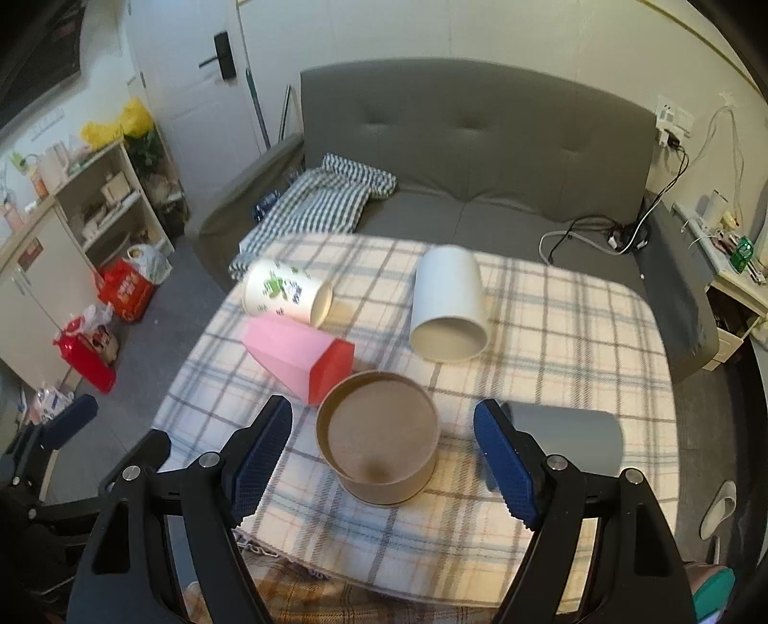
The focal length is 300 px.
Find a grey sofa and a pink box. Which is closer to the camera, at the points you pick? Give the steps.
Grey sofa: pixel (480, 158), depth ≈ 74.1 cm
Pink box: pixel (300, 354), depth ≈ 22.9 cm
Comparison: 22.9 < 74.1
Closer: pink box
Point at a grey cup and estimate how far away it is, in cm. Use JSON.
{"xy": [570, 439], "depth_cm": 15.9}
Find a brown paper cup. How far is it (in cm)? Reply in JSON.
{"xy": [380, 439], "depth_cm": 16.1}
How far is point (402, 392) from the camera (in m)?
0.18
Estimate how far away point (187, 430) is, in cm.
24.7
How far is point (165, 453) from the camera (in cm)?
10.7
